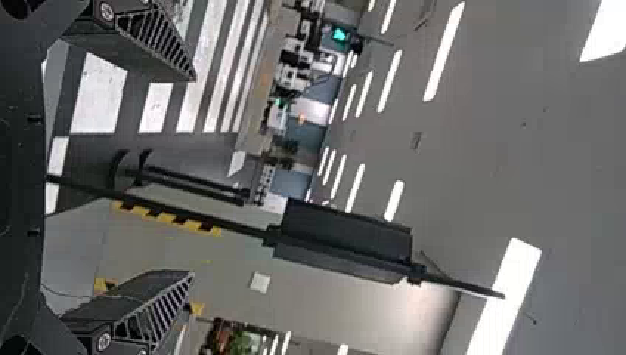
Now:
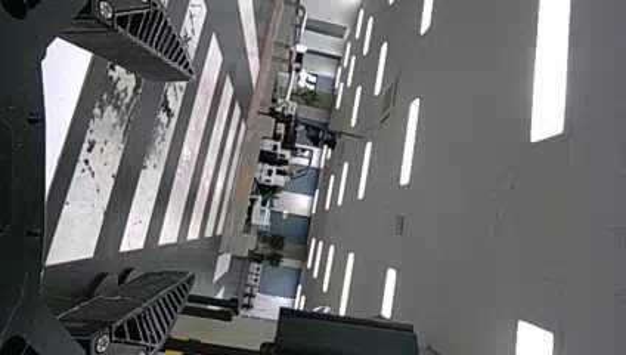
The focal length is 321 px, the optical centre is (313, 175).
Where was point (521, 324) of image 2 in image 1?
[514, 241]
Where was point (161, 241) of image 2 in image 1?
[179, 129]
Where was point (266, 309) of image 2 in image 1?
[275, 207]
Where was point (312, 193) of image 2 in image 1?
[331, 102]
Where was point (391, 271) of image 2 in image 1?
[399, 184]
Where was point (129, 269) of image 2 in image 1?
[148, 151]
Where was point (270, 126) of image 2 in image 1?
[295, 23]
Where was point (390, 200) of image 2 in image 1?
[410, 116]
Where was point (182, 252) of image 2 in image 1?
[199, 142]
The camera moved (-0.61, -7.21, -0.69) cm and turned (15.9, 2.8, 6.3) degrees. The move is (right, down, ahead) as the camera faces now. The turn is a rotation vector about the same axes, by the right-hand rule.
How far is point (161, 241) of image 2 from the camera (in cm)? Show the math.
Same point in image 1: (179, 129)
Lens distortion: small
With the camera's turn undone = (179, 129) rotated by (-15.9, -2.8, -6.3) degrees = (160, 235)
Parallax in y = 235 − 241 = -6 px, too small to triangulate
Estimated depth ≈ 303.6 cm
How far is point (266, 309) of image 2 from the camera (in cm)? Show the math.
Same point in image 1: (275, 207)
Lens distortion: small
With the camera's turn undone = (275, 207) rotated by (-15.9, -2.8, -6.3) degrees = (265, 308)
Parallax in x = 265 − 266 = -1 px, too small to triangulate
Estimated depth ≈ 1314.5 cm
